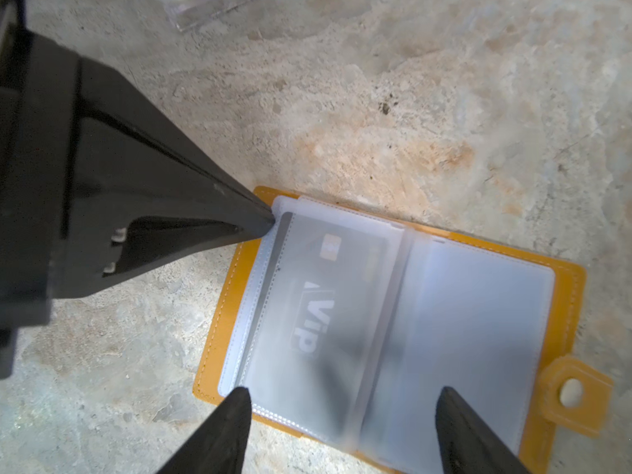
1. What's the grey Vip card near column 314, row 320's width?
(A) 10 cm
(B) 6 cm
(C) 19 cm
(B)
2. what depth is the grey Vip card near column 314, row 320 at
(A) 26 cm
(B) 9 cm
(C) 13 cm
(D) 18 cm
(C)
